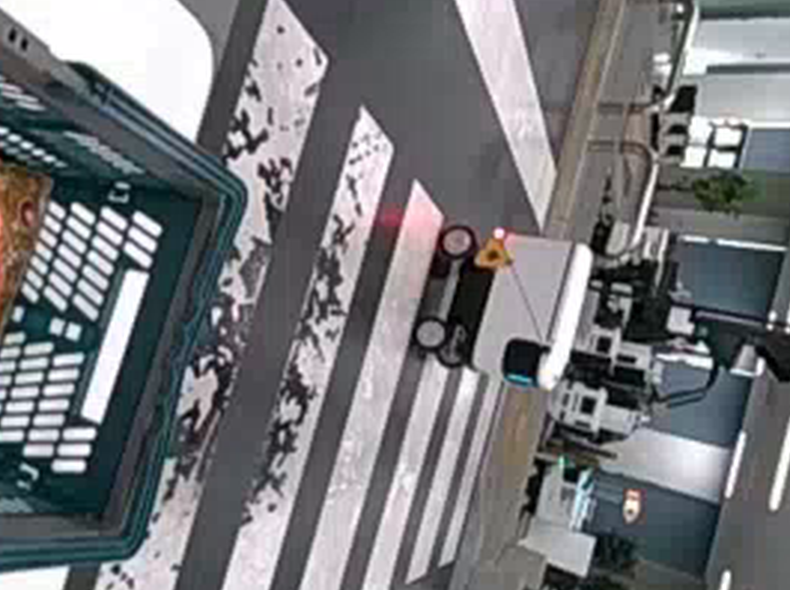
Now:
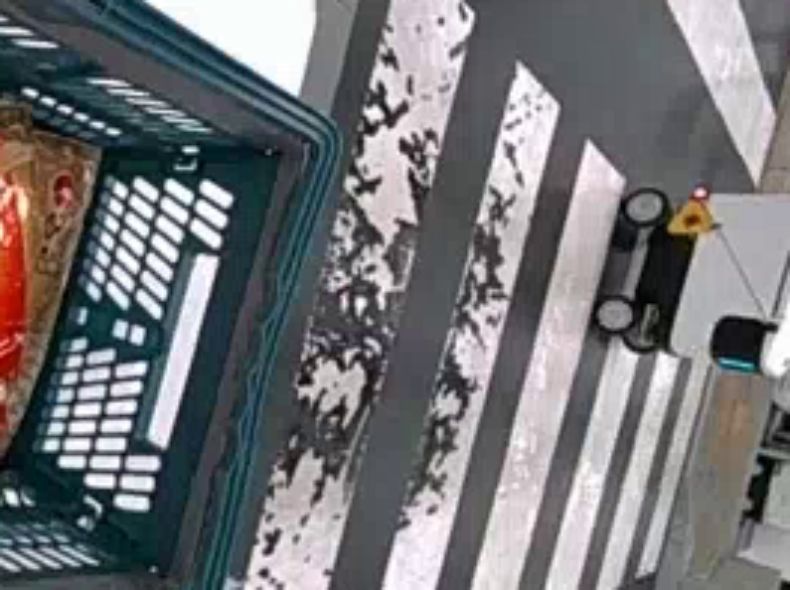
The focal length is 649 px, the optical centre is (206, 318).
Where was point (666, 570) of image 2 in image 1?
[462, 559]
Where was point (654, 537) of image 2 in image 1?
[453, 531]
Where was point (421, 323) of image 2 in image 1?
[269, 334]
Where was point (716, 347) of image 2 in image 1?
[506, 364]
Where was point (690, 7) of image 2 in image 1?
[498, 76]
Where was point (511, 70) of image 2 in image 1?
[355, 112]
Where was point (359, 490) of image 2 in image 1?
[207, 488]
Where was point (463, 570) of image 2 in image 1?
[297, 561]
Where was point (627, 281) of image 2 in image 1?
[441, 305]
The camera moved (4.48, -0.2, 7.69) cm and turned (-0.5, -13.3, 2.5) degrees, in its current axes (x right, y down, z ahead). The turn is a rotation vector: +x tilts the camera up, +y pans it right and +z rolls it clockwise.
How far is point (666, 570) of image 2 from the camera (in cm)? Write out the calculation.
Same point in image 1: (462, 559)
Lens distortion: small
With the camera's turn undone = (462, 559) rotated by (0.5, 13.3, -2.5) degrees = (668, 568)
Parallax in x = 668 - 666 = 2 px, too small to triangulate
Depth by eye ≈ 502.9 cm
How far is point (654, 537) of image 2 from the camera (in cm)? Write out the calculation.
Same point in image 1: (453, 531)
Lens distortion: small
With the camera's turn undone = (453, 531) rotated by (0.5, 13.3, -2.5) degrees = (656, 536)
Parallax in x = 656 - 654 = 2 px, too small to triangulate
Depth by eye ≈ 469.5 cm
